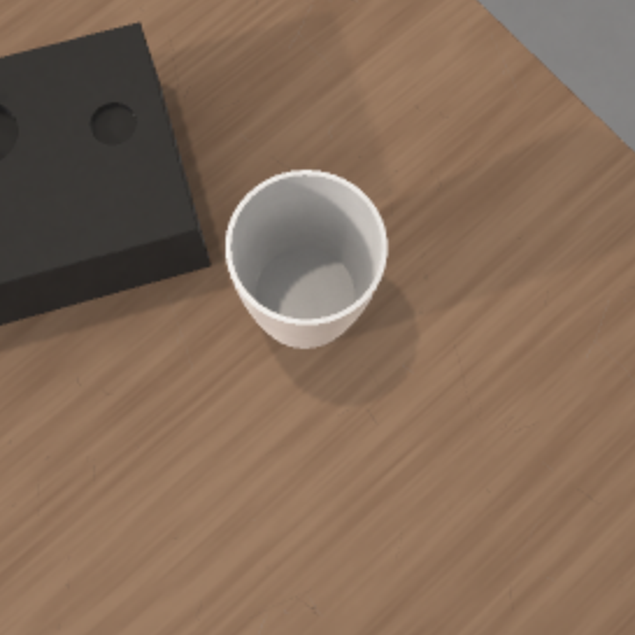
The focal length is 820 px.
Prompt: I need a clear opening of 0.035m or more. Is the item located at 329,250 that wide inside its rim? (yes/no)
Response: Yes

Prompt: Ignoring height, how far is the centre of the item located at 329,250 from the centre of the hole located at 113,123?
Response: 0.098m

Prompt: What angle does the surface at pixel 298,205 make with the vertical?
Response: 4°

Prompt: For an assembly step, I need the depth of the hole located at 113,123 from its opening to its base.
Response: 0.004m

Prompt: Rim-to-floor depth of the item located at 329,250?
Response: 0.070m

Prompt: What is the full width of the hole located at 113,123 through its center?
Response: 0.019m

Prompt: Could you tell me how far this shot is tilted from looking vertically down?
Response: 13°

